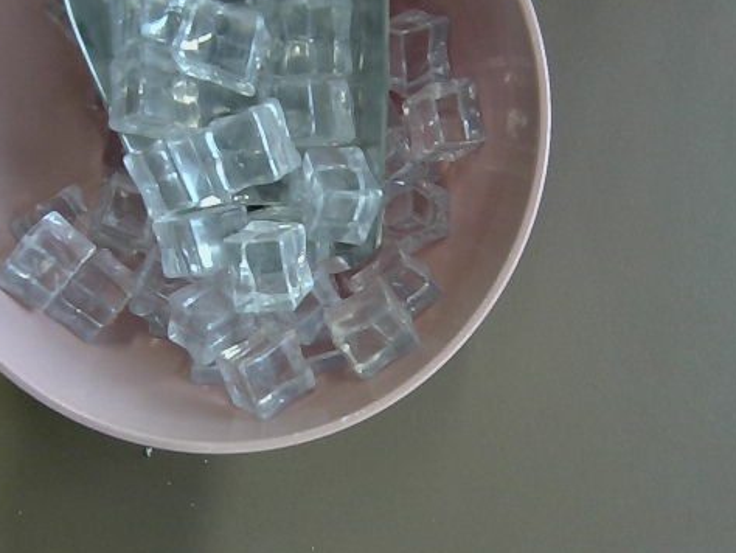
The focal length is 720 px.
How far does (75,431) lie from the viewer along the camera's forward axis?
0.311 meters

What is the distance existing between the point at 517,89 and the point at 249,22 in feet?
0.281

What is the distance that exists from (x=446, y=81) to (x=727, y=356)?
0.176m

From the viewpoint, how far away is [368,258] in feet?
0.819

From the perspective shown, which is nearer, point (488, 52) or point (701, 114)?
point (488, 52)

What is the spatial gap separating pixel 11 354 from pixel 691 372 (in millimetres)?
273

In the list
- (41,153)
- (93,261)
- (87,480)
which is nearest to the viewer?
(93,261)

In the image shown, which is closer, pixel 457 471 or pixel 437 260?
pixel 437 260

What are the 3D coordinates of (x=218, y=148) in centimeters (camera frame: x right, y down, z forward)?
(-4.6, -3.9, 21.9)

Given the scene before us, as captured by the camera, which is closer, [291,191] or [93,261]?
[291,191]

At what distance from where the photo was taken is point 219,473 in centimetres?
31.4

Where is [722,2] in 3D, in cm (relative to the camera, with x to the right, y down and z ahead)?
(15.1, -11.7, 31.8)

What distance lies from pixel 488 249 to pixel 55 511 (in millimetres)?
225

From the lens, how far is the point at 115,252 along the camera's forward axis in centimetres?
25.9

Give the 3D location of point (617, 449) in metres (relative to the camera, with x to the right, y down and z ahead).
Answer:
(0.109, 0.076, 0.321)

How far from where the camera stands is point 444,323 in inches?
9.21

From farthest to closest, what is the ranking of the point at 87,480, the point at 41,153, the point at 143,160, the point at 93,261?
the point at 87,480
the point at 41,153
the point at 93,261
the point at 143,160

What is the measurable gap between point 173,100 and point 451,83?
9.9 cm

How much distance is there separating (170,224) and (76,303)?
0.052 m

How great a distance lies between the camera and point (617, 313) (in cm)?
31.9

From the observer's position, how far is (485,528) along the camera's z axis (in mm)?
319

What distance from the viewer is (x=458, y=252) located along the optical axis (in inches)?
10.13

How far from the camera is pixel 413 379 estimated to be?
0.220m
